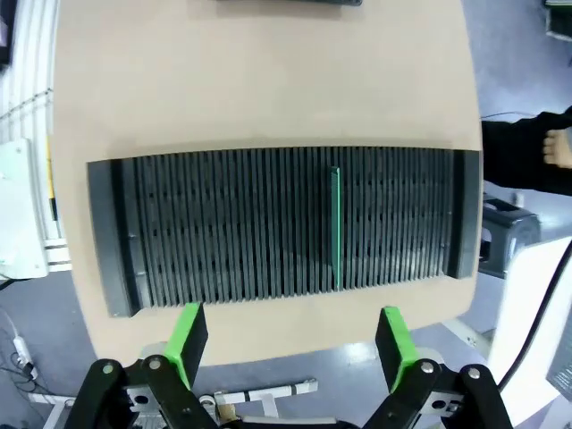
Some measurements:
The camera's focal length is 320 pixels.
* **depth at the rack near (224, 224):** 35.5 centimetres
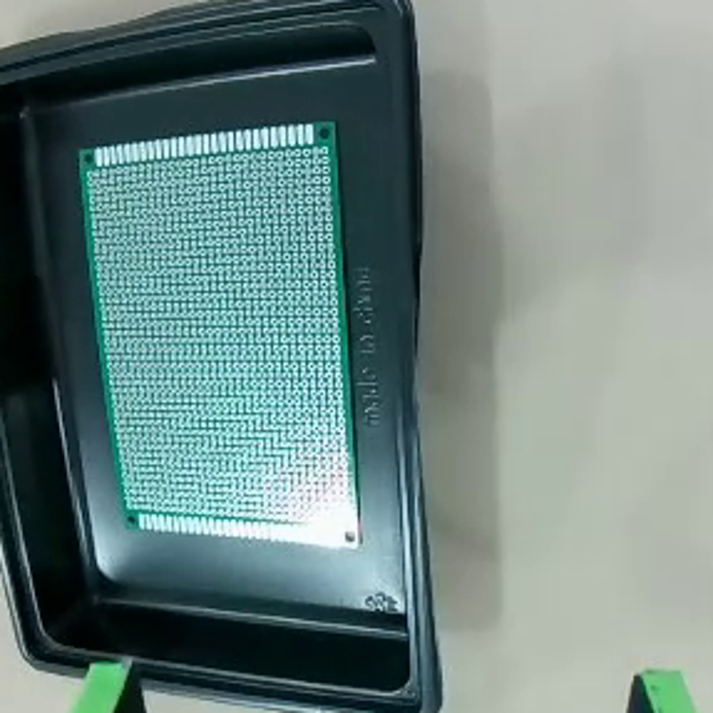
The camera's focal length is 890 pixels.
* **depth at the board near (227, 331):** 24.9 centimetres
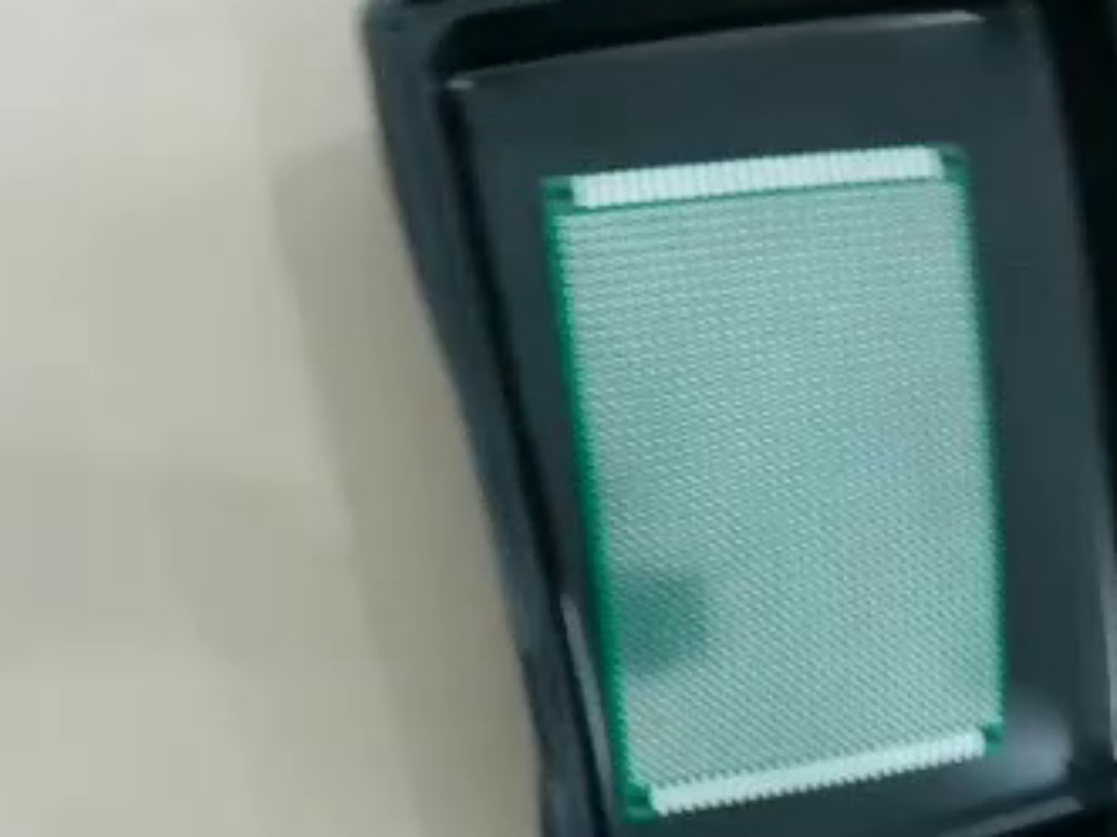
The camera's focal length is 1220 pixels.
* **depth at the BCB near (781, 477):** 22.2 centimetres
